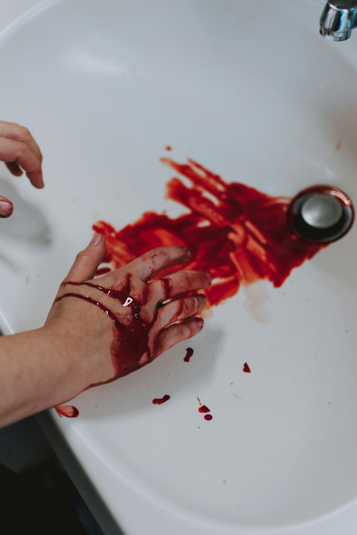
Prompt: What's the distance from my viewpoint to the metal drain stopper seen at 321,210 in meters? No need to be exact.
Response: 0.59m.

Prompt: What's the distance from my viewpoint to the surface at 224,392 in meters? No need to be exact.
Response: 0.53m.

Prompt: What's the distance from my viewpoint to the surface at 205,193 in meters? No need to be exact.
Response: 0.61m.

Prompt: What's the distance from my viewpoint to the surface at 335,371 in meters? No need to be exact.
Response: 0.53m.

